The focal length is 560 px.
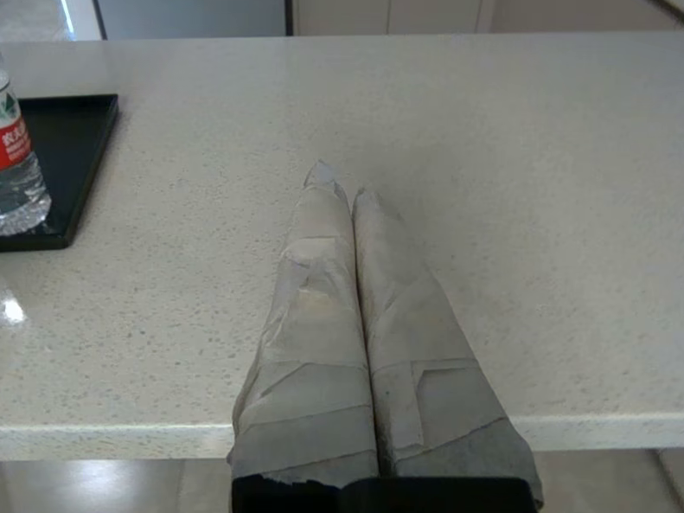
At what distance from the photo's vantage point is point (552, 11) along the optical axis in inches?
57.96

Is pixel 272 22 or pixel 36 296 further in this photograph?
pixel 272 22

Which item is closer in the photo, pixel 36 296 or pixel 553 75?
pixel 36 296

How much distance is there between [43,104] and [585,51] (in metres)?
0.623

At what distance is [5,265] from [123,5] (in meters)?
1.592

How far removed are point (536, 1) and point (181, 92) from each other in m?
1.334

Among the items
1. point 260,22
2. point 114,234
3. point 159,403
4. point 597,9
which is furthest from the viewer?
point 260,22

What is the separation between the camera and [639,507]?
1140 mm

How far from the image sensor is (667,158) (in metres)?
0.526

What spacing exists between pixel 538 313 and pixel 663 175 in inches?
8.81

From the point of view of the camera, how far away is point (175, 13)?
1.729 metres

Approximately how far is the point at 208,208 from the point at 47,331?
0.518 ft

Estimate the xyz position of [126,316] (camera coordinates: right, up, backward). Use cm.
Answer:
(-14.6, -4.0, -36.8)

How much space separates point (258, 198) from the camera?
0.464 meters

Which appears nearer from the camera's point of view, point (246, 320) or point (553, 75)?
point (246, 320)

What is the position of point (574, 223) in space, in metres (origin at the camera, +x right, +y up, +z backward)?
(0.183, 0.026, -0.452)

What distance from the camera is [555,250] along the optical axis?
0.428 m

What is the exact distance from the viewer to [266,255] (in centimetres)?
41.4

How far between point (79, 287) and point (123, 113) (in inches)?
9.68

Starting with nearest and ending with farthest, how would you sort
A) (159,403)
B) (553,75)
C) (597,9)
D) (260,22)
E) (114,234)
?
(159,403) → (114,234) → (553,75) → (597,9) → (260,22)

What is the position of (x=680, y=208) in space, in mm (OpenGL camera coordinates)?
(276, 39, -471)

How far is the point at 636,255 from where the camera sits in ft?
1.406

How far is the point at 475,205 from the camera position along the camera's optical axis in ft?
1.526
